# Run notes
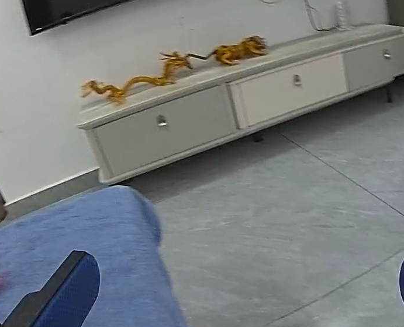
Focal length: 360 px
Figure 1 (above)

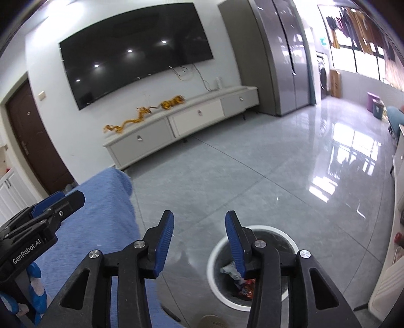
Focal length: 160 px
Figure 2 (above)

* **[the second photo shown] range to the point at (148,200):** 105.2 centimeters
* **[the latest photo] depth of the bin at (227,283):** 40.7 centimeters
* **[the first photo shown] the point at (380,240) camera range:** 94.8 centimeters
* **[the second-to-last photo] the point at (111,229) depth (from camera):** 52.2 centimeters
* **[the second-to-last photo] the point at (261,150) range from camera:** 167.1 centimeters
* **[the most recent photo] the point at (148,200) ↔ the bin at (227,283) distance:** 80.6 centimeters
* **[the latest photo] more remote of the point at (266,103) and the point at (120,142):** the point at (266,103)
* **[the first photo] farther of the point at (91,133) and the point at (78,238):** the point at (91,133)
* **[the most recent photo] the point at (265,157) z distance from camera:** 110.1 centimeters
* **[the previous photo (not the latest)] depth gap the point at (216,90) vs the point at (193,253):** 32.9 centimeters
